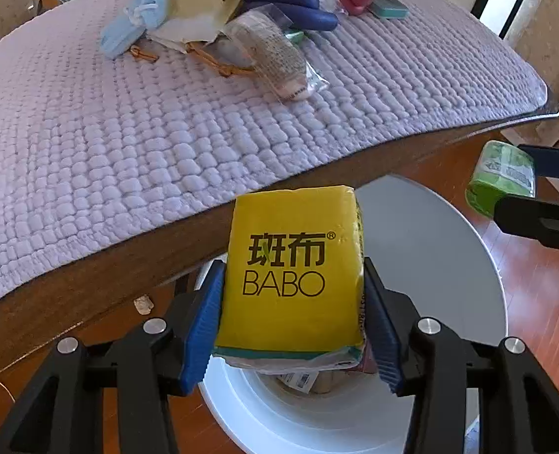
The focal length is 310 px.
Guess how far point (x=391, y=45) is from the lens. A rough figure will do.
24 cm.
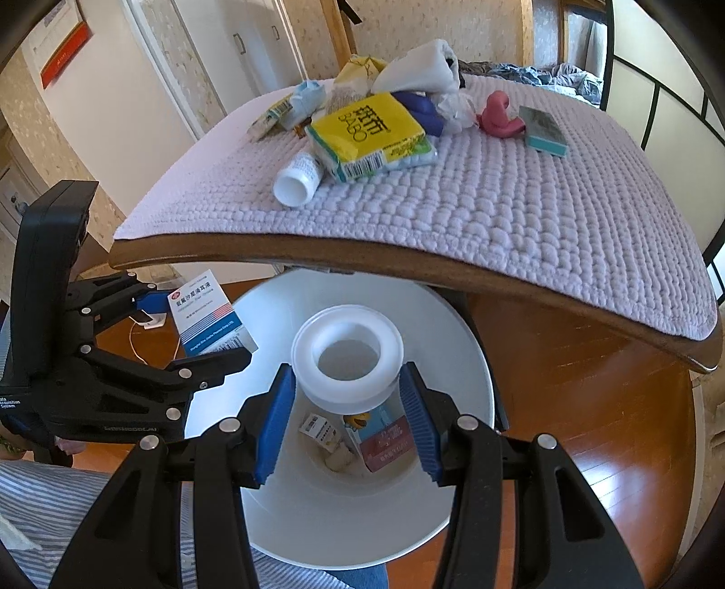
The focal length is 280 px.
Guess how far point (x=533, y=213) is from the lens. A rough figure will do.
17 cm.
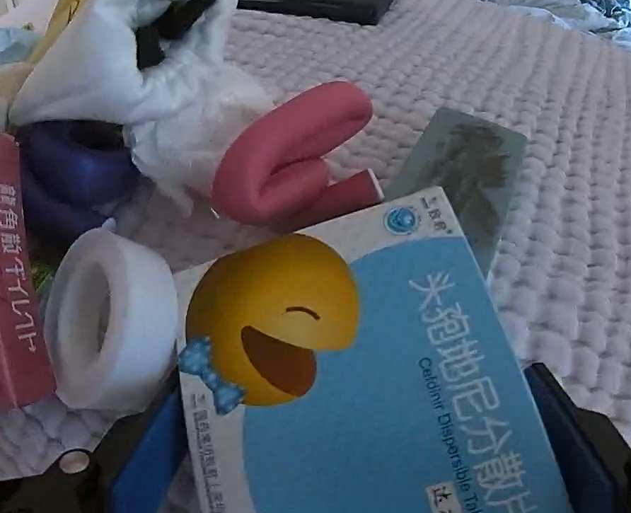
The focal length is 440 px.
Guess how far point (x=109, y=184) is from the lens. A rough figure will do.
16 cm.
